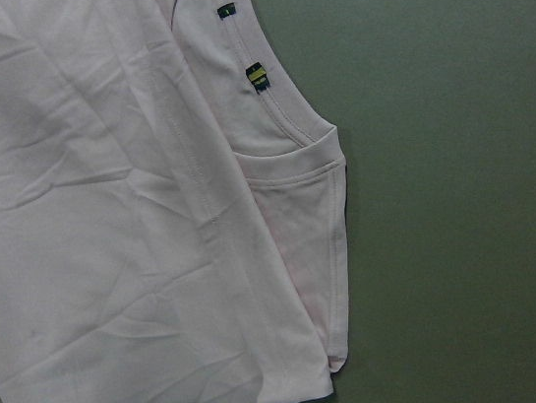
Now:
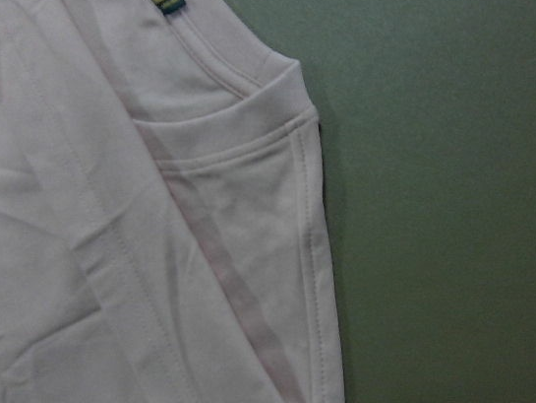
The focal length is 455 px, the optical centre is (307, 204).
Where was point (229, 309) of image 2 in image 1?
[286, 270]
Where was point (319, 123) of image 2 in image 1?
[345, 166]
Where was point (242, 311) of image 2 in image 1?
[293, 272]
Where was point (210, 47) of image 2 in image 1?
[283, 112]
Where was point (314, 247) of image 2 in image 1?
[337, 240]
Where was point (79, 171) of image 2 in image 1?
[202, 181]
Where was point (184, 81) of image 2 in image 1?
[266, 132]
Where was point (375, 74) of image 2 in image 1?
[381, 139]
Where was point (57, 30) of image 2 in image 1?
[190, 93]
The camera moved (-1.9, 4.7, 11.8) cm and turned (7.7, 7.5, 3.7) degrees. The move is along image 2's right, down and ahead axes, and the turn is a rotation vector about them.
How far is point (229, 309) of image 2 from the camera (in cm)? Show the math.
Same point in image 1: (286, 270)
Lens distortion: small
Without the rotation = (286, 270) rotated by (-7.7, -7.5, -3.7) degrees = (231, 339)
Shift in y = 339 - 309 = 30 px
Pixels from centre = 339 - 204 = 135 px
Depth = (focal length * move down - pixels from centre * move ahead) / shift = (455 * 4.7 - 135 * 11.8) / 30 = (2138.5 - 1593) / 30 = 545.5 / 30 = 18.2 cm
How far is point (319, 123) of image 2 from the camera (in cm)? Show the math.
Same point in image 1: (345, 166)
Lens distortion: small
Without the rotation = (345, 166) rotated by (-7.7, -7.5, -3.7) degrees = (285, 227)
Shift in y = 227 - 123 = 104 px
Pixels from centre = 227 - 204 = 23 px
Depth = (focal length * move down - pixels from centre * move ahead) / shift = (455 * 4.7 - 23 * 11.8) / 104 = (2138.5 - 271.4) / 104 = 1867.1 / 104 = 18.0 cm
